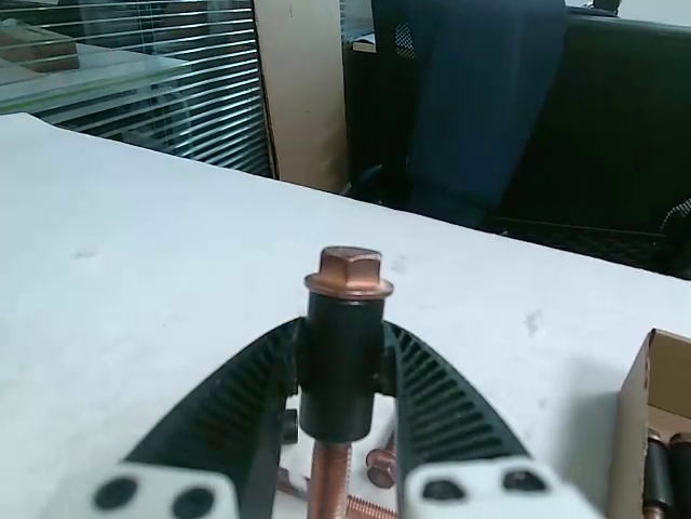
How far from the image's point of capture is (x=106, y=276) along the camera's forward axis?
1.167 ft

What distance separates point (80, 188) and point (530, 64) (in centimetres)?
43.6

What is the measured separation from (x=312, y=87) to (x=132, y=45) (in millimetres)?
390

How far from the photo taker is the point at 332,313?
0.385 ft

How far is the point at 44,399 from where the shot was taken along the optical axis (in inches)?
10.04

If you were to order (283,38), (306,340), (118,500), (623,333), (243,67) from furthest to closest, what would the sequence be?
(243,67), (283,38), (623,333), (306,340), (118,500)

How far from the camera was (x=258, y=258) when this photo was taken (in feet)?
1.275

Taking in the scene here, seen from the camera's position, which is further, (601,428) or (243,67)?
(243,67)

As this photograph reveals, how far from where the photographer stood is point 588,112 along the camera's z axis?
0.496m

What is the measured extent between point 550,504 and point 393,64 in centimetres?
52.0

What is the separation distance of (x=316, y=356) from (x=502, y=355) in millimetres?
216

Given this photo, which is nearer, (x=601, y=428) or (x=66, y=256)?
(x=601, y=428)

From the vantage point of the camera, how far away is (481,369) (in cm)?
29.5

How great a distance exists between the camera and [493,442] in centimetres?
9.0

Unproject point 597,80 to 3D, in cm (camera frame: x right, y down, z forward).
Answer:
(23.3, -17.3, 47.1)

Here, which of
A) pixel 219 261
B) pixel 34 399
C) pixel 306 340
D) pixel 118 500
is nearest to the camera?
pixel 118 500

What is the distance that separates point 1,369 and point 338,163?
1.117m

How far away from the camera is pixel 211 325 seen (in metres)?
0.315

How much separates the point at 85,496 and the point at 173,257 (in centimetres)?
33.1

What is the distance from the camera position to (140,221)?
43.2 centimetres

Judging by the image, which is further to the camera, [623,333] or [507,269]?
[507,269]

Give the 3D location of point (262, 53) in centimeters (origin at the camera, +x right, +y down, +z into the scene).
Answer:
(-18.8, -41.6, 98.6)

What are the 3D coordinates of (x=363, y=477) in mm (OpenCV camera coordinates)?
(3, 101, 226)
